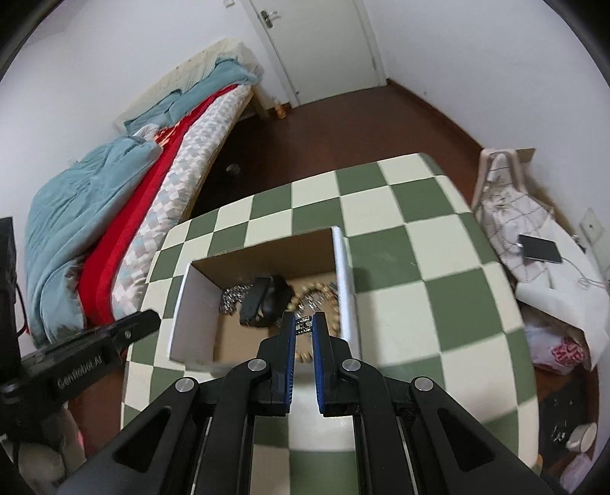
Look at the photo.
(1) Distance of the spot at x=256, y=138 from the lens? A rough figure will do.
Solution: 169cm
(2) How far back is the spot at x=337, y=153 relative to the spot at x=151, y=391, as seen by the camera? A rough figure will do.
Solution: 94cm
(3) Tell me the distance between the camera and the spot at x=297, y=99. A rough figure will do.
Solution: 181cm
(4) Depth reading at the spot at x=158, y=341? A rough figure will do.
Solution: 30cm
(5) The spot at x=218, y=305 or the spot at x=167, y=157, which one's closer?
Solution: the spot at x=218, y=305
